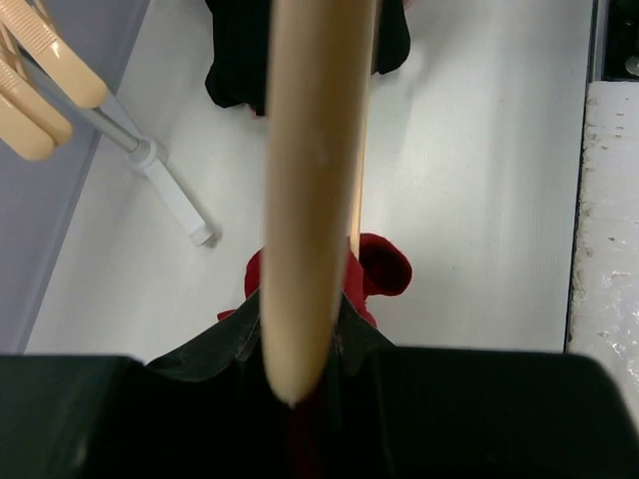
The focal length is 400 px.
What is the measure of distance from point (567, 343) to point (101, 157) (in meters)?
0.70

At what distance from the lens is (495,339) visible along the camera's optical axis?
17.27 inches

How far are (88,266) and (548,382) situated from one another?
670 millimetres

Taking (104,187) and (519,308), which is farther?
(104,187)

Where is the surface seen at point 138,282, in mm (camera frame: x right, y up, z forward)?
(-259, -62, 566)

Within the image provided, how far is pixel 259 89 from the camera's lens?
0.51m

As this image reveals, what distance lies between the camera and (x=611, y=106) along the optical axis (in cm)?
47.3

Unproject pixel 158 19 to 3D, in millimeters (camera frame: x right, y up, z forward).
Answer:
(-284, 386, 697)

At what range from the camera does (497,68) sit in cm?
52.2

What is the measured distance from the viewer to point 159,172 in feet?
1.91

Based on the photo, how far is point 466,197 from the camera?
48.8 cm

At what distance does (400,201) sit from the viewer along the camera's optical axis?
1.661 ft

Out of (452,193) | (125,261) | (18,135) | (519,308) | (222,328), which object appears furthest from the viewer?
(125,261)

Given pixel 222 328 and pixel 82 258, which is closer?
pixel 222 328

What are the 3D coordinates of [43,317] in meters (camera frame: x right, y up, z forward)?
(-0.417, -0.118, 0.591)

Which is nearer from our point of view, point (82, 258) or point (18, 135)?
point (18, 135)

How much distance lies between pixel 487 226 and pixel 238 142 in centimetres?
36.1

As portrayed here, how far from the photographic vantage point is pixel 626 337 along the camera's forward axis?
16.12 inches

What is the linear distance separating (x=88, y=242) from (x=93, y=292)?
0.08 m

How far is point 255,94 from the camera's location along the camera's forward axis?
0.52 metres

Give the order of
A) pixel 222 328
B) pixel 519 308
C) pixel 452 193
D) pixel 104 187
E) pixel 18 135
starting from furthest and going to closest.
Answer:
pixel 104 187 > pixel 452 193 > pixel 519 308 > pixel 18 135 > pixel 222 328

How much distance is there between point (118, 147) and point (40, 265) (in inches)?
8.78

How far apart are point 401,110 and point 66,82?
1.294ft
